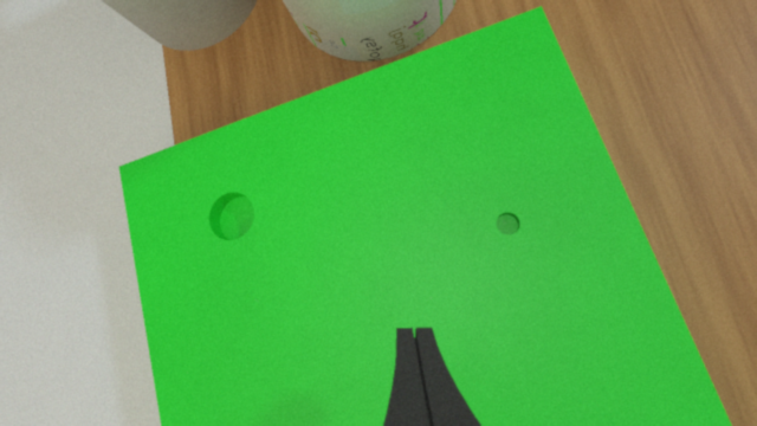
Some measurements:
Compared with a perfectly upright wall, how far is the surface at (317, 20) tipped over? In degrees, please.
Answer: About 0°
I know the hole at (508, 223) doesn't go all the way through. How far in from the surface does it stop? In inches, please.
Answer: About 0.2 inches
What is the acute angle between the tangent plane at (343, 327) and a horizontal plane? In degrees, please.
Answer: About 0°
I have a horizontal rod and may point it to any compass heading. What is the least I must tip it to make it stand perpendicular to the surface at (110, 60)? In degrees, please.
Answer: About 90°
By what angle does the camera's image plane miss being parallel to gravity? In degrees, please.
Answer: About 75°
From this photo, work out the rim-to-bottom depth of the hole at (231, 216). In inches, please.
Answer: About 0.3 inches
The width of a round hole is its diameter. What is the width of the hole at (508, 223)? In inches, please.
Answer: About 0.3 inches
